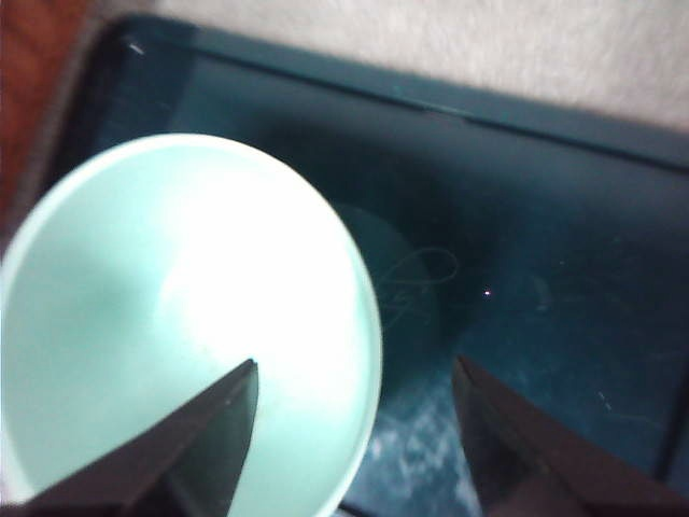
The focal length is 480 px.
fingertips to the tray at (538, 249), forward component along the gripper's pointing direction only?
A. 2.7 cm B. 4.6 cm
B.
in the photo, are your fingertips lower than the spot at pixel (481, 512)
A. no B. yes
A.
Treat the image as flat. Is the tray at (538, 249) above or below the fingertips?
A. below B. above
B.
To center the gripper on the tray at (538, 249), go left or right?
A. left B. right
B.
